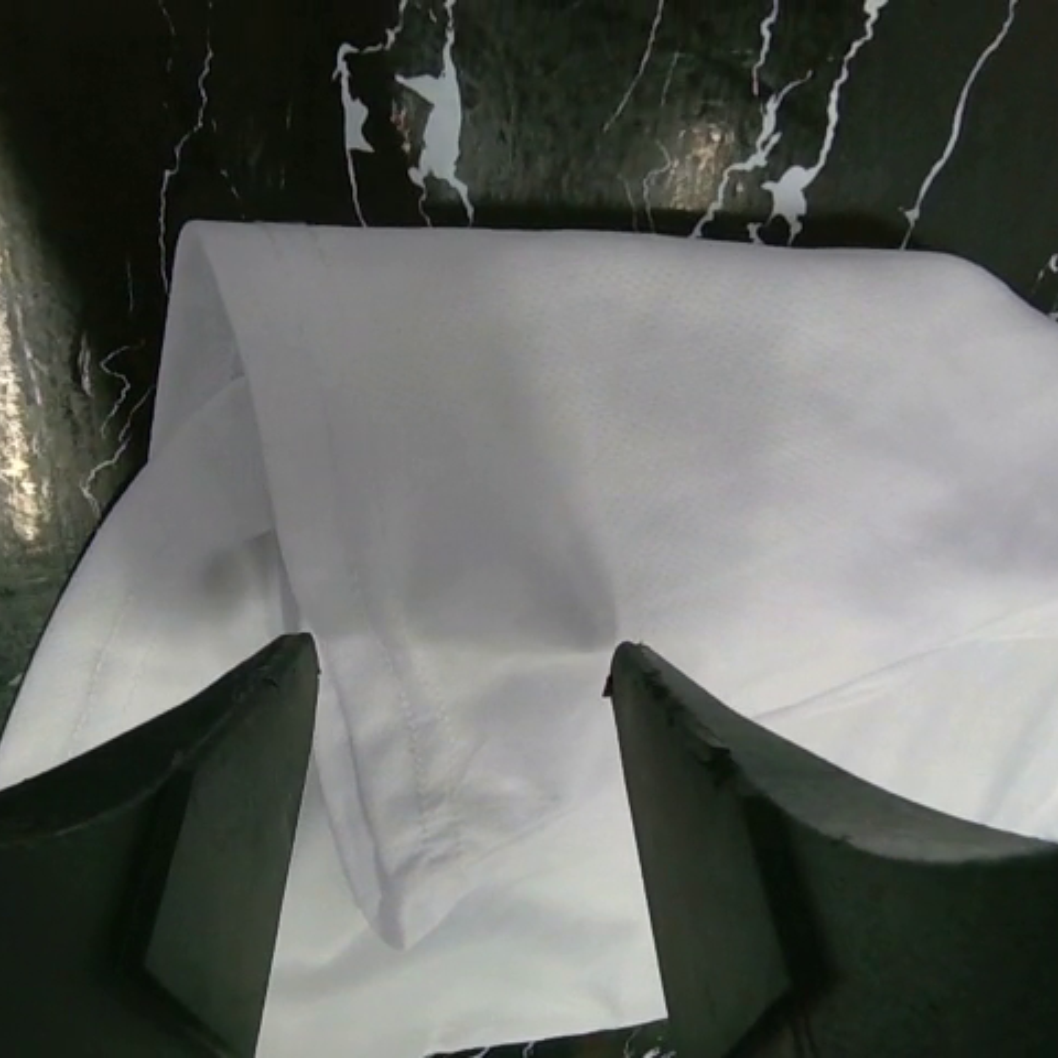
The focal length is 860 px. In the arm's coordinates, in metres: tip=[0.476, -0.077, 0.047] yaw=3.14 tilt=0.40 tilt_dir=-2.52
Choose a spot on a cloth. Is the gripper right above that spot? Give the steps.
Cloth: at (477, 457)
Where the gripper would land: (452, 619)
Gap right in the picture ≈ 0.005 m
Gap up in the picture ≈ 0.032 m
Picture right, in the arm's axes = (cos(yaw), sin(yaw)) = (cos(3.14), sin(3.14)) = (-1.000, 0.002)
Picture up, in the arm's axes = (-sin(yaw), cos(yaw)) = (-0.002, -1.000)
Move = gap right × picture right + gap up × picture up = 0.005 × (-1.000, 0.002) + 0.032 × (-0.002, -1.000) = (-0.005, -0.032) m
Goal = tip + move = (0.476, -0.077) + (-0.005, -0.032) = (0.471, -0.109) m
Length of the move = √((-0.005)² + (-0.032)²) = 0.032 m
Lined up (within 0.02 m)? 0.032 ≥ 0.02, so no
